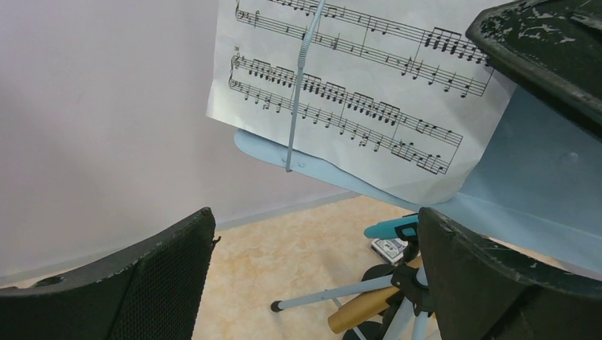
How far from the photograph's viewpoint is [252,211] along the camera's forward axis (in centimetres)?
81.8

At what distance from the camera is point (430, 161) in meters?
0.219

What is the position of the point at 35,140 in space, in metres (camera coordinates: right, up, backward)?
(-0.398, 0.045, -0.535)

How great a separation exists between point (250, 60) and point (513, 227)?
0.223 m

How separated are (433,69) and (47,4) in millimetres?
481

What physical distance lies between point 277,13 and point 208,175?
510 mm

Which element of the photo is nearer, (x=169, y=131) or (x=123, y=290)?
(x=123, y=290)

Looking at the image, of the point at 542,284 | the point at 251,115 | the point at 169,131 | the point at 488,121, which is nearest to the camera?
the point at 542,284

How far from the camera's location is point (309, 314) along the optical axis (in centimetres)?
63.4

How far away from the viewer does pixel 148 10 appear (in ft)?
1.596

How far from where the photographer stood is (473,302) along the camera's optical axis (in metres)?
0.094

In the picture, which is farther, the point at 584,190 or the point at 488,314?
the point at 584,190

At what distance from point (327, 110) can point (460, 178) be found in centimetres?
10.3

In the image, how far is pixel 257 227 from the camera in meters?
0.784

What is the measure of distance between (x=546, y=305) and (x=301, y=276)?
2.171ft

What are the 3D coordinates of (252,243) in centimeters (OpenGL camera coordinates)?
(-10.3, -15.8, -74.6)

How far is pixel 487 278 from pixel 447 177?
0.451ft

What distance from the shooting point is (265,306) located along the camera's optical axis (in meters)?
0.641

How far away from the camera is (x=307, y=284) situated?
683mm

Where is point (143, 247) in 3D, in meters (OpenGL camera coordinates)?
(-0.045, -0.022, -0.101)

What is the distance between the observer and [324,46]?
239 mm

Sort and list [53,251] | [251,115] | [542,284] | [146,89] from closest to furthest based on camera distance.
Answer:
1. [542,284]
2. [251,115]
3. [146,89]
4. [53,251]

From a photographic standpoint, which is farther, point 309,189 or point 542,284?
point 309,189
